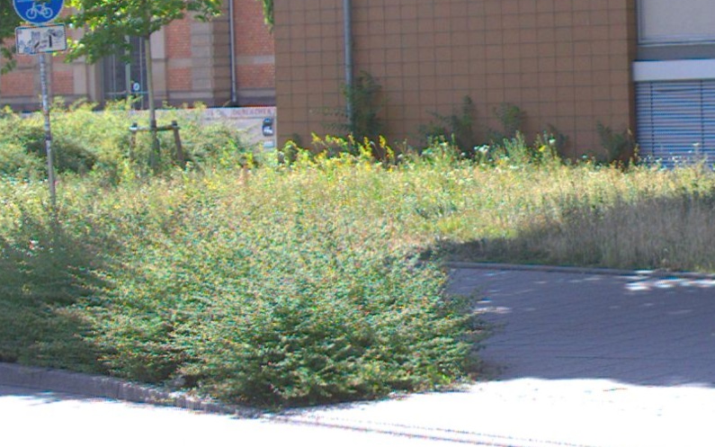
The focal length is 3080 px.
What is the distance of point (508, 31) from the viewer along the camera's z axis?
4305 centimetres

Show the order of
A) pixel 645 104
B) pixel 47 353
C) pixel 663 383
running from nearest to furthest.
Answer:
1. pixel 663 383
2. pixel 47 353
3. pixel 645 104

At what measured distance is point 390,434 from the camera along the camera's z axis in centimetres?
1599

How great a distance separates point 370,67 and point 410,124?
117 cm

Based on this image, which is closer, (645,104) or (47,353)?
(47,353)

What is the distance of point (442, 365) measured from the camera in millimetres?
17712

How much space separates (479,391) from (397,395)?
51 centimetres

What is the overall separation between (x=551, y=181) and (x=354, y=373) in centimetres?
1760

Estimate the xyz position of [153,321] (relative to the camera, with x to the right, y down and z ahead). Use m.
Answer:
(-1.21, 0.57, 18.21)

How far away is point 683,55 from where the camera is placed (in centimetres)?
4148

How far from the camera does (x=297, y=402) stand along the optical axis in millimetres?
17343

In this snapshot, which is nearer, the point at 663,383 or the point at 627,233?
the point at 663,383

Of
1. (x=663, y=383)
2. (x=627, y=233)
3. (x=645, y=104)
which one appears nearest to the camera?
(x=663, y=383)

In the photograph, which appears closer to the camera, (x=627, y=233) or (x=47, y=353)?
(x=47, y=353)

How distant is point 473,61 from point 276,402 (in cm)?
2621

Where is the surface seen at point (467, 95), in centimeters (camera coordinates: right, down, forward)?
(155, -180, 4362)

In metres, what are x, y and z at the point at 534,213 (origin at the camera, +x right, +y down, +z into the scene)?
(1.69, -0.10, 29.40)

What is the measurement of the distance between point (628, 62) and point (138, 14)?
670 cm

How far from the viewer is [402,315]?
59.3 ft

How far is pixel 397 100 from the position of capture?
44.3 m

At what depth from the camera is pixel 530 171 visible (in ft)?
118

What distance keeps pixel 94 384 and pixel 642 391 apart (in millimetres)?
3606

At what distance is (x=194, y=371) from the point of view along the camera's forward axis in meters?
18.3
